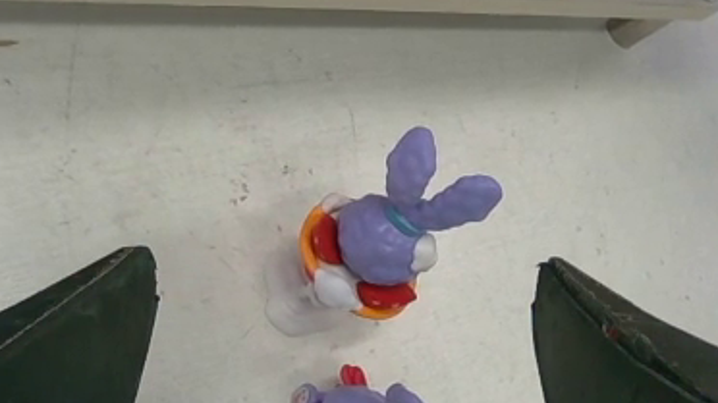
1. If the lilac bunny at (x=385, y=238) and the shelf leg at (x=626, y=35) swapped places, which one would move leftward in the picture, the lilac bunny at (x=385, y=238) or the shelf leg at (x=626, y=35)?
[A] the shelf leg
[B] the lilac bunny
[A]
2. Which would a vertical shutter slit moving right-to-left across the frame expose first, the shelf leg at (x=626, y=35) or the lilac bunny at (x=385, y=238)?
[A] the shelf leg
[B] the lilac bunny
[A]
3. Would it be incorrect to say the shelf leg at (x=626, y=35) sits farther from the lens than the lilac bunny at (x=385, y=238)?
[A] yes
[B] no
[B]
